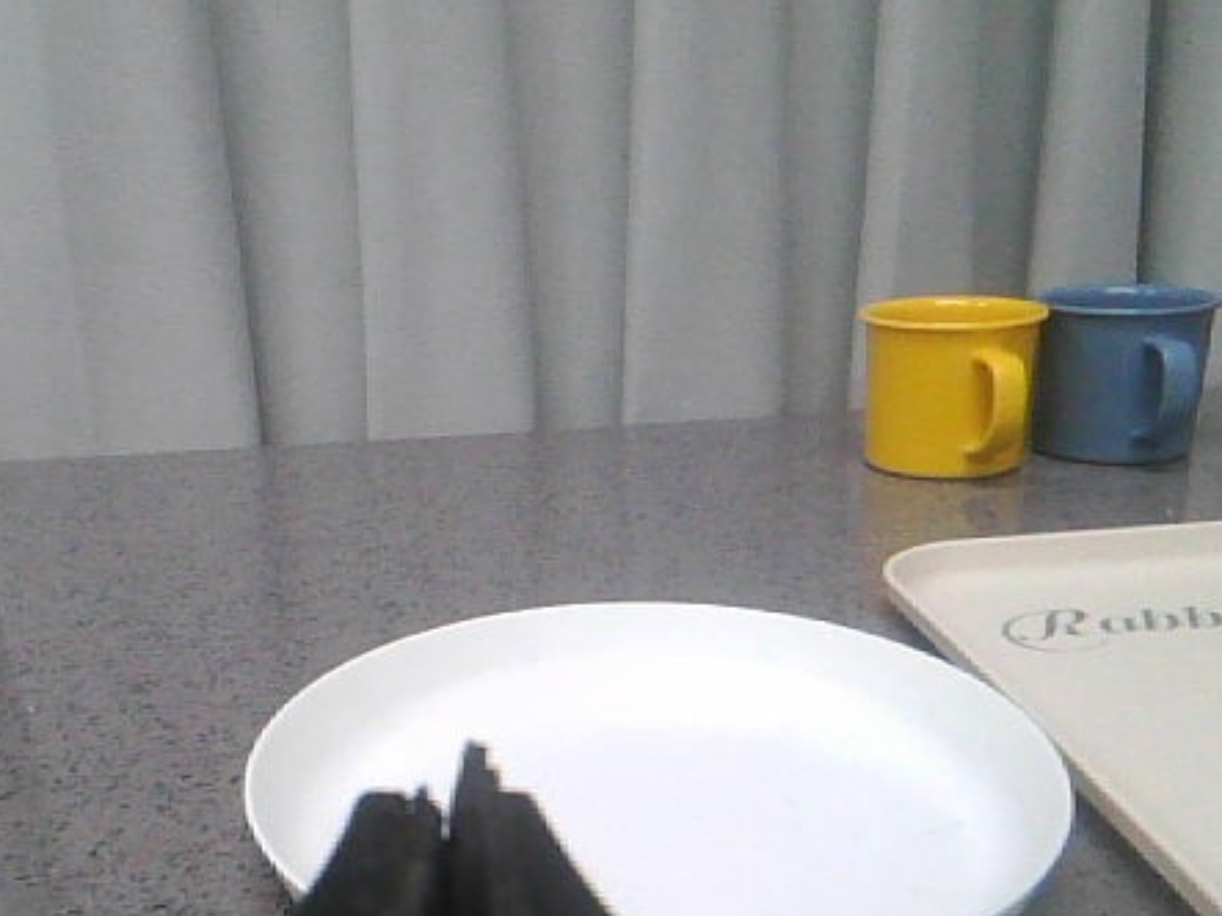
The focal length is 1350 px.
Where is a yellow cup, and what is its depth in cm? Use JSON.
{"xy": [950, 357], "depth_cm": 56.1}
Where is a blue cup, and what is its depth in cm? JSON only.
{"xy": [1121, 349], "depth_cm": 57.1}
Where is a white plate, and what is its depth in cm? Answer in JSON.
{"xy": [815, 818], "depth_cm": 32.4}
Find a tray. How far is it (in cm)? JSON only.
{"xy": [1162, 646], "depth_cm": 39.8}
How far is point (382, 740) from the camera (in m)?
0.363
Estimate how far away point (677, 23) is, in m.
0.644
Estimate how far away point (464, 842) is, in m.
0.113
